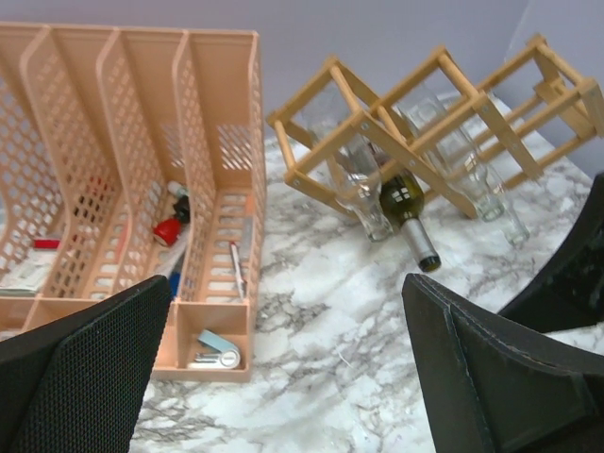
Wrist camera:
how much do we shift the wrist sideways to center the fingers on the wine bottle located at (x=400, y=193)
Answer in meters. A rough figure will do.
0.14 meters to the right
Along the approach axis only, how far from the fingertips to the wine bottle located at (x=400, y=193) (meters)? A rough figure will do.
about 0.32 meters
